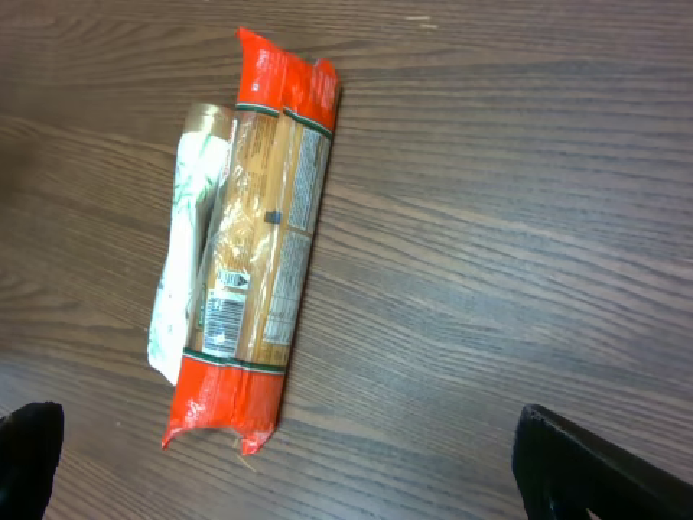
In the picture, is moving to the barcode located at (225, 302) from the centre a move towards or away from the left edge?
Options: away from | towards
towards
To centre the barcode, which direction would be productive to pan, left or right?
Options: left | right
left
